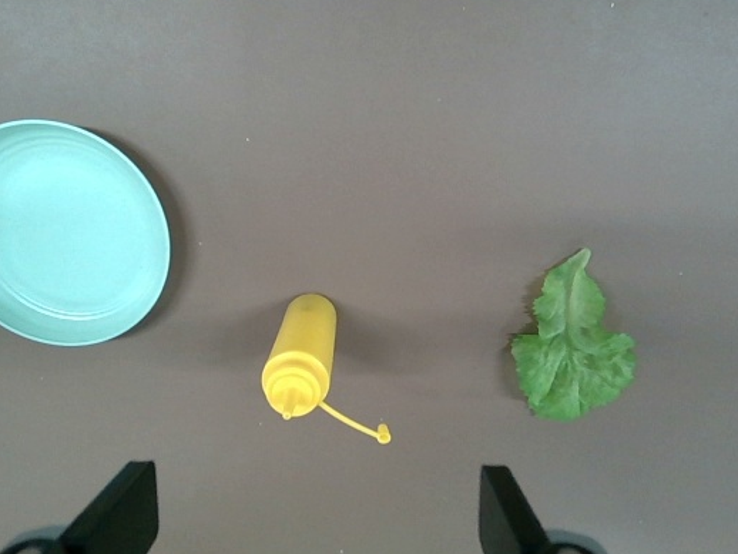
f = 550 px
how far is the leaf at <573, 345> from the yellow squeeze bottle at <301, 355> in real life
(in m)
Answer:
Approximately 0.275 meters.
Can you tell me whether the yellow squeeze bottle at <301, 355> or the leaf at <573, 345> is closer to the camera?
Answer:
That would be the yellow squeeze bottle.
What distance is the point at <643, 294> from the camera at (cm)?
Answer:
Close to 52.0 centimeters.
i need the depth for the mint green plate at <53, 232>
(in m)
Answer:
Its depth is about 0.482 meters.
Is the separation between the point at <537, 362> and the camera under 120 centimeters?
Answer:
Yes
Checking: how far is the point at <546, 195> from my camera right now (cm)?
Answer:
Its depth is about 48.9 centimeters.
